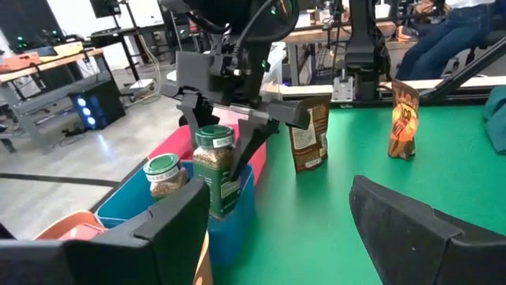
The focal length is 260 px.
The green-lidded jar seen at (215,138) sits eighteen centimetres from the gripper's fingertips.
Moving straight along its axis, the tool tip reaches the level of the brownish sachet seen at (405,94) after thirty centimetres.
To reach the brownish sachet seen at (405,94), the hand has to go right.
